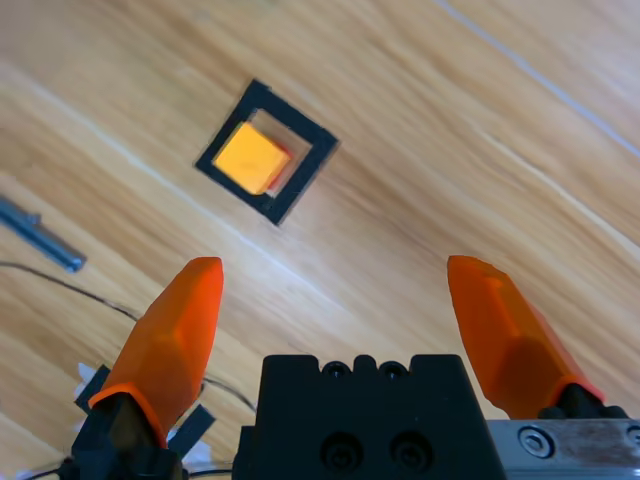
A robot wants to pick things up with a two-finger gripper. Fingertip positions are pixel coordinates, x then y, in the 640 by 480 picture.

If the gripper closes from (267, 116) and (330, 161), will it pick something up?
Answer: No

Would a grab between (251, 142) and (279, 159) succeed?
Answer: No

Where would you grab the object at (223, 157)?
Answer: [[227, 139], [287, 186]]

